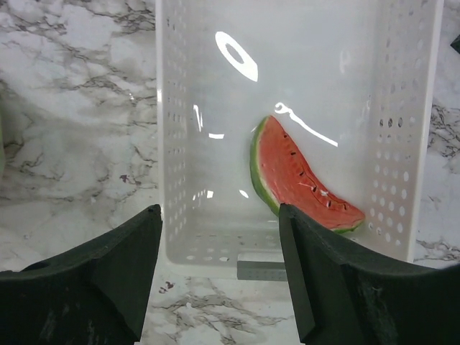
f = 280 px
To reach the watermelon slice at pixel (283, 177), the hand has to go right.
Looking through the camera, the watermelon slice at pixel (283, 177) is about 27.5 centimetres away.
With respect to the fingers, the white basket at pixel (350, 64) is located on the right.
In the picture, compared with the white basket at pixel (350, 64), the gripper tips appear lower.
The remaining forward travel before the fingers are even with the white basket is 18.6 centimetres.
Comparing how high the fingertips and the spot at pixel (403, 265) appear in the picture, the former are higher.
